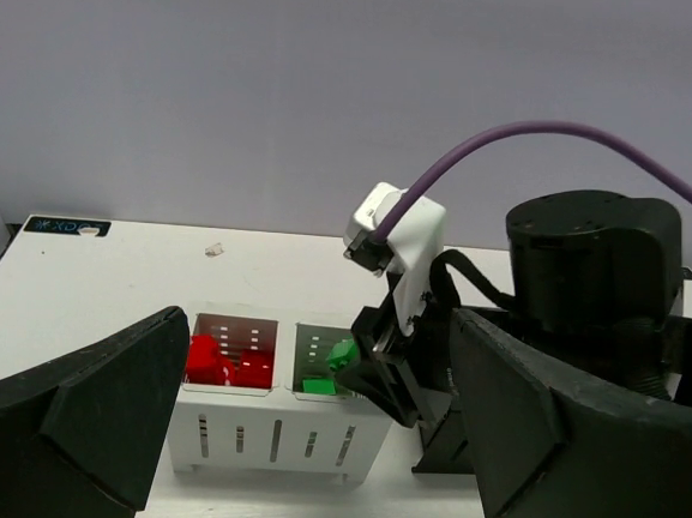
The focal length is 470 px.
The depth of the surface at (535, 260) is 0.217 m.
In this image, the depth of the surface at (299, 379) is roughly 0.501 m.
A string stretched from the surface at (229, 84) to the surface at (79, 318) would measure 0.334 m.
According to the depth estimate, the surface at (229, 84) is 0.567 m from the camera.
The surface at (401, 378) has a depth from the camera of 0.290 m.
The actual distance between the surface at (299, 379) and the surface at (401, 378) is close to 0.234 m.
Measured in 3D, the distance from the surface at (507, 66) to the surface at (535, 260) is 0.448 m.
